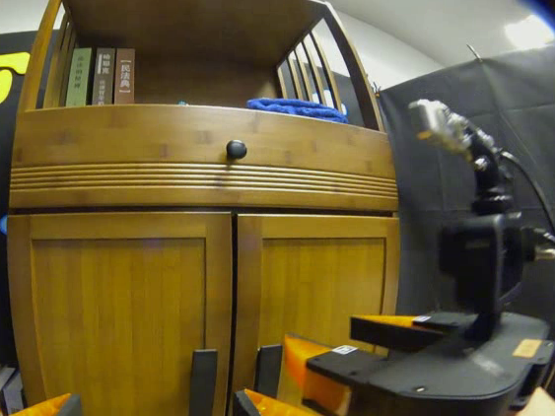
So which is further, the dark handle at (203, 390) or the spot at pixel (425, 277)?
The spot at pixel (425, 277)

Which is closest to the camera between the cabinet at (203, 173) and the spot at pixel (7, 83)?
The cabinet at (203, 173)

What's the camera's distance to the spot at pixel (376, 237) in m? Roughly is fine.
0.48 m

